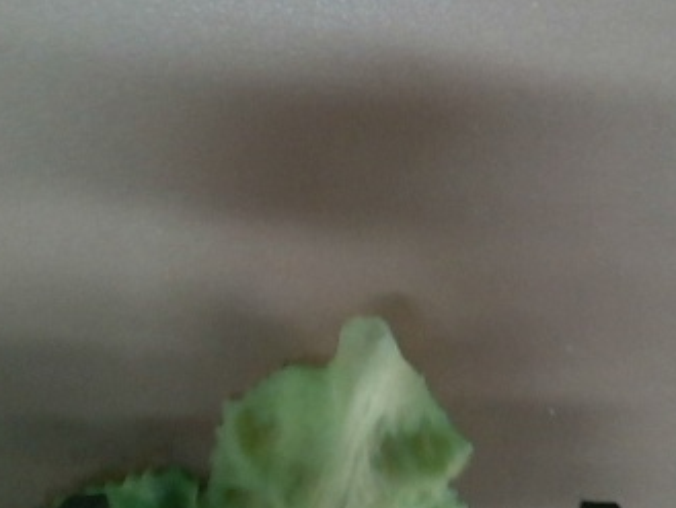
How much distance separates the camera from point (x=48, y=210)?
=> 17.4 cm
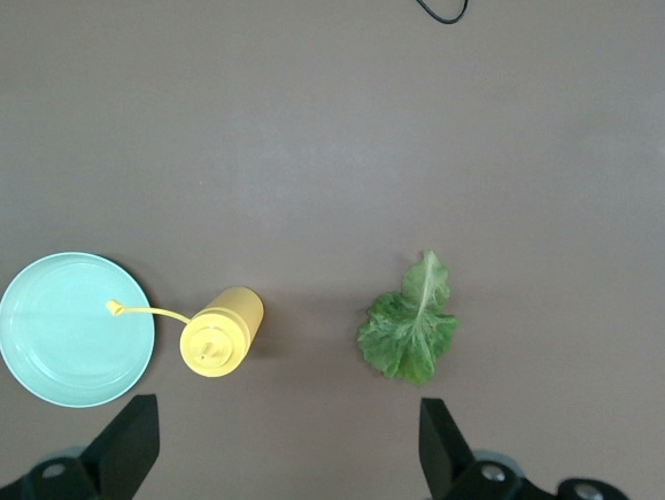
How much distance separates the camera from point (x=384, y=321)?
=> 55.9 cm
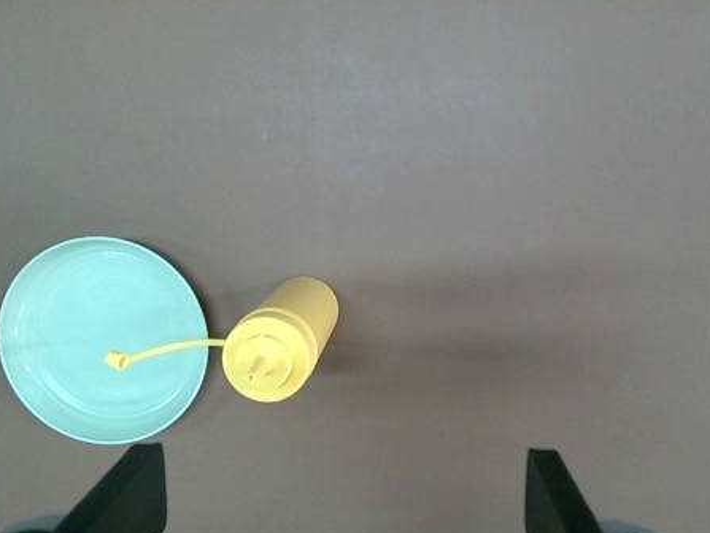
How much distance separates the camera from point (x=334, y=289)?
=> 58.4 cm
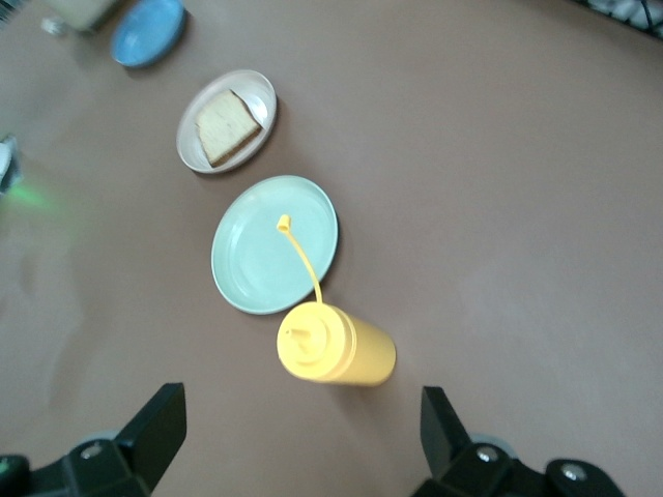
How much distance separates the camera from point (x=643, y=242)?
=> 39.1 cm
